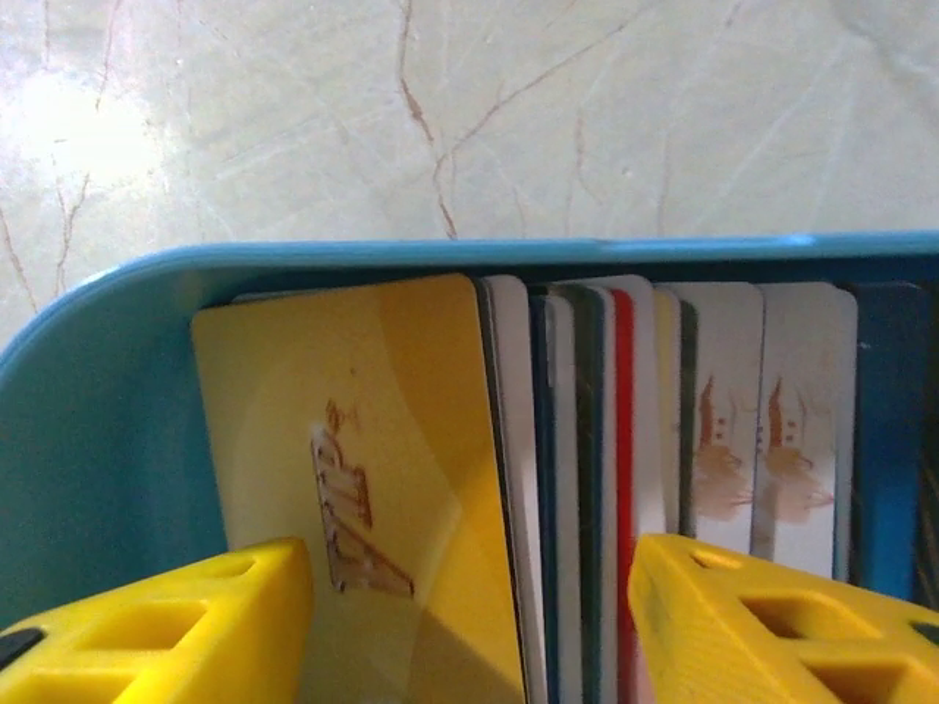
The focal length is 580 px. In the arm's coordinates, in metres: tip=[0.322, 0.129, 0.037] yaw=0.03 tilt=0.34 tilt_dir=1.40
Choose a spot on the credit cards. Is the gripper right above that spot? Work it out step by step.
Credit cards: at (616, 440)
Going straight down, the gripper lands at: (472, 571)
Error right in the picture ~ 0.023 m
Error up in the picture ~ 0.021 m
Picture right, in the arm's axes = (cos(yaw), sin(yaw)) = (cos(0.03), sin(0.03)) = (1.000, 0.030)
Picture up, in the arm's axes = (-sin(yaw), cos(yaw)) = (-0.030, 1.000)
Move = error right * picture right + error up * picture up = 0.023 * (1.000, 0.030) + 0.021 * (-0.030, 1.000) = (0.022, 0.022) m
New position = tip + move = (0.322, 0.129) + (0.022, 0.022) = (0.344, 0.151) m
Length of the move = sqrt(0.022**2 + 0.022**2) = 0.031 m
Lined up (within 0.02 m)? 0.031 >= 0.02, so no
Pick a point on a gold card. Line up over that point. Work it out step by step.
Gold card: at (367, 456)
Going straight down, the gripper lands at: (472, 571)
Error right in the picture ~ -0.016 m
Error up in the picture ~ 0.019 m
Picture right, in the arm's axes = (cos(yaw), sin(yaw)) = (cos(0.03), sin(0.03)) = (1.000, 0.030)
Picture up, in the arm's axes = (-sin(yaw), cos(yaw)) = (-0.030, 1.000)
Move = error right * picture right + error up * picture up = -0.016 * (1.000, 0.030) + 0.019 * (-0.030, 1.000) = (-0.017, 0.019) m
New position = tip + move = (0.322, 0.129) + (-0.017, 0.019) = (0.305, 0.148) m
Length of the move = sqrt((-0.017)**2 + 0.019**2) = 0.025 m
Lined up already (within 0.02 m)? 0.025 >= 0.02, so no
